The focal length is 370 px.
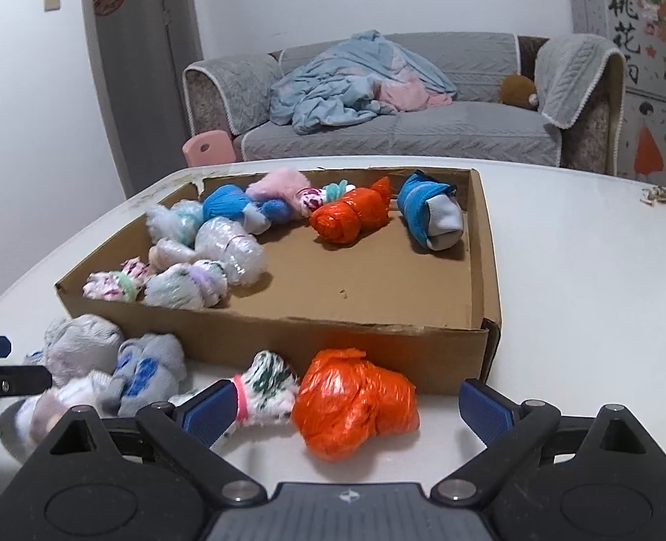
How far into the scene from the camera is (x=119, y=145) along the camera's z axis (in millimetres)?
1390

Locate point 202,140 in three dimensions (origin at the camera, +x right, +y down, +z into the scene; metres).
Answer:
(-0.473, -0.475, 1.204)

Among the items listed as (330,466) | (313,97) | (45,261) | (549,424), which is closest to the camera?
(549,424)

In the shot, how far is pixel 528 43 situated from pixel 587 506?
1.83 m

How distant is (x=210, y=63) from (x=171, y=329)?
1.46m

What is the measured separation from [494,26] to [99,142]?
1.88 m

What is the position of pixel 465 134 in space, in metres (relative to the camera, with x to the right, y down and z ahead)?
(0.426, -0.453, 1.079)

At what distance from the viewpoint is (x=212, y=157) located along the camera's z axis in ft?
4.10

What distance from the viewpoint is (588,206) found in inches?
13.40

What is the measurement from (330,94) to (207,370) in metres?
1.31

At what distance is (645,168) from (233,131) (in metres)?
1.70

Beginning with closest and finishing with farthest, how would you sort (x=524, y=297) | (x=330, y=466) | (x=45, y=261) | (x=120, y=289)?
(x=330, y=466)
(x=524, y=297)
(x=120, y=289)
(x=45, y=261)

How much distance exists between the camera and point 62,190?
3.733ft

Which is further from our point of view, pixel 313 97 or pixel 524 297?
pixel 313 97

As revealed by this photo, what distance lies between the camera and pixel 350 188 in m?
0.35

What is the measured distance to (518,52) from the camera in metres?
1.28

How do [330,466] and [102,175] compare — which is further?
[102,175]

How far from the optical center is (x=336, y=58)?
4.681ft

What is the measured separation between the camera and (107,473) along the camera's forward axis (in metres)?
0.05

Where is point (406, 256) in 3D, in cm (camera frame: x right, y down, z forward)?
(5.8, -1.2, 28.6)

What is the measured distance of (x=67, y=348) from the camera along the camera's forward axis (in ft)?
0.60

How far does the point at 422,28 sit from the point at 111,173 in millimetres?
1598

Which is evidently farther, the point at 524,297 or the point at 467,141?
the point at 467,141
